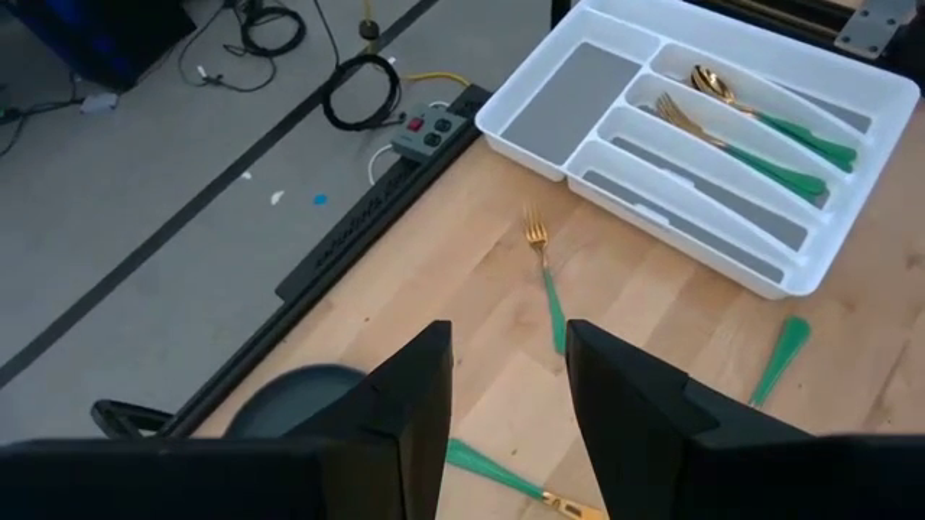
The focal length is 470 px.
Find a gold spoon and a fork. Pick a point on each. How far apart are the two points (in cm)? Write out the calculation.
Gold spoon: at (708, 84), depth ≈ 54.4 cm
Fork: at (801, 182), depth ≈ 50.9 cm
Gap across the image ≈ 14.7 cm
Depth gap = 54.4 − 50.9 = 3.5 cm
Straight-line distance = √(gap across the image² + depth gap²) = √(14.7² + 3.5²) = 15.1 cm
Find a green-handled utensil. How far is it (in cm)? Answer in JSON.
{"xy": [464, 457], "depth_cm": 43.6}
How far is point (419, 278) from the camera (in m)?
0.520
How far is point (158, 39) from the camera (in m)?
2.021
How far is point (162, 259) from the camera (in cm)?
161.1
